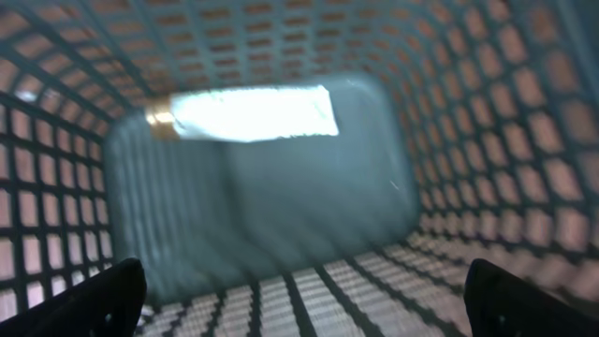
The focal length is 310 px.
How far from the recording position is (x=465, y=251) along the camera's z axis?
280 mm

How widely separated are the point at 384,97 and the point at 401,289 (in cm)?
24.9

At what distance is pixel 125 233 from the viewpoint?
1.122 ft

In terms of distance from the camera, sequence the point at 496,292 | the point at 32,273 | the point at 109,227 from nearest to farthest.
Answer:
the point at 496,292 < the point at 32,273 < the point at 109,227

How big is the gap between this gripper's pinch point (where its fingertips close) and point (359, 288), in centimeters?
19.5

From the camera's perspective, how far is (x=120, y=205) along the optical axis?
1.135 ft

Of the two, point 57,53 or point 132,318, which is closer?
point 132,318

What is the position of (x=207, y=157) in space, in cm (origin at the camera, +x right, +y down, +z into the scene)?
(-11.4, -1.5, 36.8)

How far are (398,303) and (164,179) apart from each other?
0.283 metres

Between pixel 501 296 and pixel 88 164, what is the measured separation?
0.366m

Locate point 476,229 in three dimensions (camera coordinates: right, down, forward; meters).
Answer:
(0.163, 0.056, 0.280)

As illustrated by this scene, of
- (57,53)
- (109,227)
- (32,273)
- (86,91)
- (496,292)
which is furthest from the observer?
(109,227)

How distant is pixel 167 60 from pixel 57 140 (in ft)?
0.410

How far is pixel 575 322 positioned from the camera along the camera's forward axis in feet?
0.197

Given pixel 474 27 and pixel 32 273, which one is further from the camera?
pixel 474 27

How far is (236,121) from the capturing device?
1.218 feet

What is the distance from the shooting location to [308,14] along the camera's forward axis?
0.905ft

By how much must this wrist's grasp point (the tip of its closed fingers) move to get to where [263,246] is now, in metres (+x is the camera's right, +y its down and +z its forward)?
(-0.043, 0.056, 0.261)

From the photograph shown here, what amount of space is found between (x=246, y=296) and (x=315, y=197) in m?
0.137

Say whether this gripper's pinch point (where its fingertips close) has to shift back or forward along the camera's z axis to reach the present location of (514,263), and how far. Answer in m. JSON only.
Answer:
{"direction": "forward", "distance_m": 0.134}

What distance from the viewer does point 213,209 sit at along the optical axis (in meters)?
0.359

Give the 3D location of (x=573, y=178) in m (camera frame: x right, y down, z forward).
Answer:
(0.182, 0.006, 0.201)

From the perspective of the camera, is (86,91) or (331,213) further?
(331,213)

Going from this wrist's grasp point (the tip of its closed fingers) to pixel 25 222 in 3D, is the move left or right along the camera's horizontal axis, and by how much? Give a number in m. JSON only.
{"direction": "left", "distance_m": 0.210}

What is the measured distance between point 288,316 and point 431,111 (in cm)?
25.0

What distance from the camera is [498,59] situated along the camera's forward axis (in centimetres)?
23.9

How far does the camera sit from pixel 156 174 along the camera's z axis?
0.358 meters
